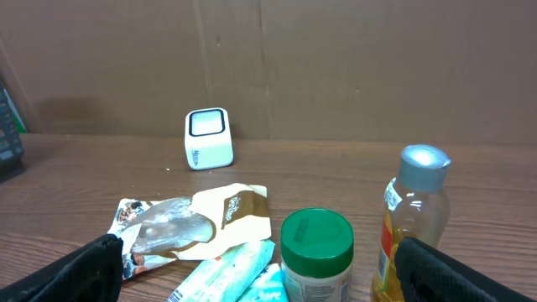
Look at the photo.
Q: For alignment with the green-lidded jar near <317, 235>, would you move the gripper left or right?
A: Looks like right.
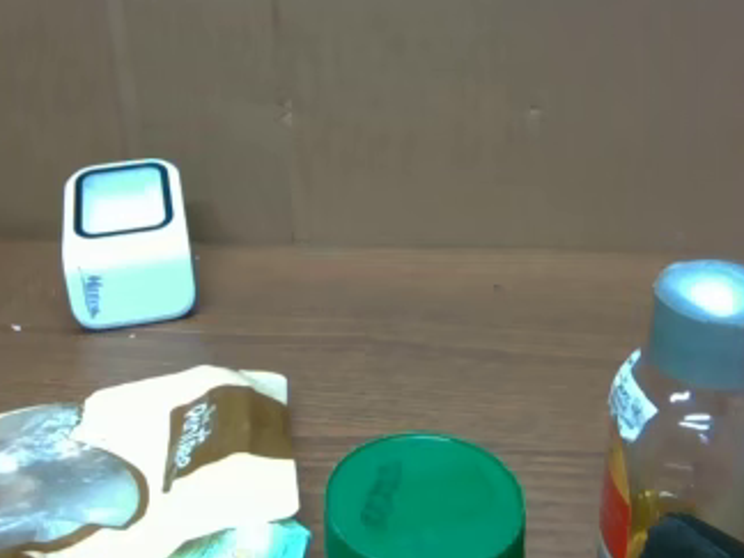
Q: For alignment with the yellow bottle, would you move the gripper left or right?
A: Looks like right.
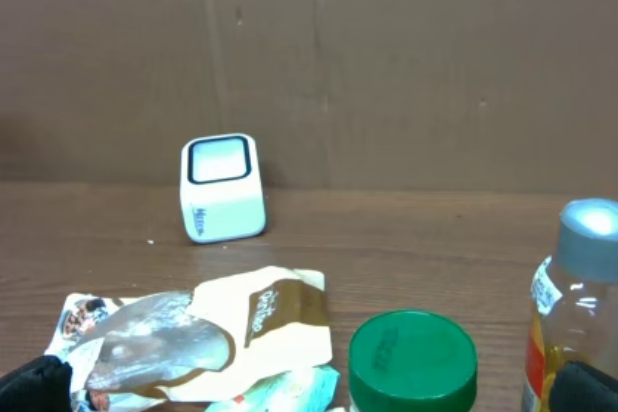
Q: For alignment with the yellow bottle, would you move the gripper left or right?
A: Looks like right.
